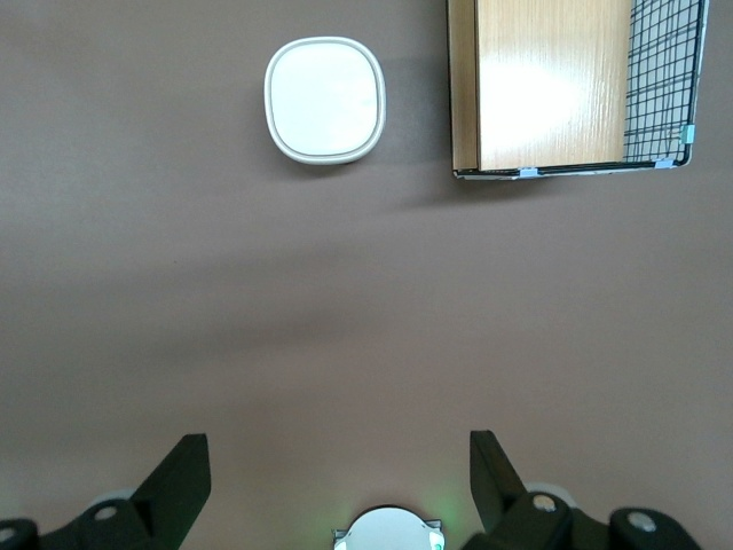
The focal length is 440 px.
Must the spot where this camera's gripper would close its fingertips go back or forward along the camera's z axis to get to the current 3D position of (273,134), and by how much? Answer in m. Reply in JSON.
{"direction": "forward", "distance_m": 0.328}

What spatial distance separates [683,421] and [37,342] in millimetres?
1036

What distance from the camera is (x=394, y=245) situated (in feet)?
2.131

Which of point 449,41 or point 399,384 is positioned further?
point 399,384

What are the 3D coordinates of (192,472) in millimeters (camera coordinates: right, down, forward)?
(-51, 57, 126)

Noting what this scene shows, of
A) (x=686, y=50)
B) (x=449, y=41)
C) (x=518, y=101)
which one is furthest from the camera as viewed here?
(x=449, y=41)

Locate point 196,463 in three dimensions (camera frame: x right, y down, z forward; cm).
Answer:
(-5.2, 5.5, 12.9)

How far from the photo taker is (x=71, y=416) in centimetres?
69.9

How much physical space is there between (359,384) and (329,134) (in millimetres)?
389

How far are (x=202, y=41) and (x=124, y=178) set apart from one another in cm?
21.8

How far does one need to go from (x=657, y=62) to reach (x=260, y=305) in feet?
1.838

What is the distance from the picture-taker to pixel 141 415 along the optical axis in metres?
0.701

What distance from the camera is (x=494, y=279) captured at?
66.2cm

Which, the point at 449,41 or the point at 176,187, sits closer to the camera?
the point at 449,41

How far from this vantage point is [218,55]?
1.941ft

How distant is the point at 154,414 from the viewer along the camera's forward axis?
70.1cm

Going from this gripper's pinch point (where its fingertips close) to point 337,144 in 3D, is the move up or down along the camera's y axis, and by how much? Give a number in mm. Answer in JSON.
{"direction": "up", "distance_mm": 198}

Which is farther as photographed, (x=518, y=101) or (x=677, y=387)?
(x=677, y=387)

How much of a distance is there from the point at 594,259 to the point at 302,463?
0.561m

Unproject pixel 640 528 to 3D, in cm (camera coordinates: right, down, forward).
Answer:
(5.2, 4.9, 8.5)

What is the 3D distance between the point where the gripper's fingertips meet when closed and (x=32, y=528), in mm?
87

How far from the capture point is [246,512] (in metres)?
0.740

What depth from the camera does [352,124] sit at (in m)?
0.484

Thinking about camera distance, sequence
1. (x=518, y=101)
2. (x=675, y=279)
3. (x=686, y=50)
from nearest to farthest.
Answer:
1. (x=686, y=50)
2. (x=518, y=101)
3. (x=675, y=279)

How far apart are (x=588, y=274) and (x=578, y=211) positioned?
0.097 meters

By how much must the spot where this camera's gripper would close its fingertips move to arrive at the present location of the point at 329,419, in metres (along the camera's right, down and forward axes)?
(-0.058, 0.178, 0.551)

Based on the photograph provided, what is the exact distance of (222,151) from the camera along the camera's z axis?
0.618 metres
